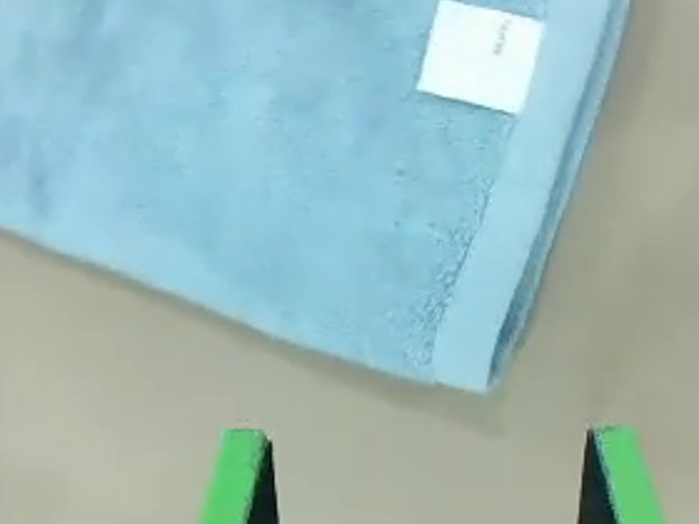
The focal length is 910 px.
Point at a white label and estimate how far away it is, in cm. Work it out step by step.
Position in the image: (480, 56)
Edges: (427, 42), (531, 68)
Apparent span = √((531 − 427)² + (68 − 42)²) = 107 px
Actual span ≈ 3.5 cm
Depth = focal length × actual span ÷ apparent span = 910 × 3.5 ÷ 107 = 29.8 cm
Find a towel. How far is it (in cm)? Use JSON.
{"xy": [263, 56], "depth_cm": 30.6}
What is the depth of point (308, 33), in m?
0.30
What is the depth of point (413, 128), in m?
0.30
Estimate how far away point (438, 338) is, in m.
0.31
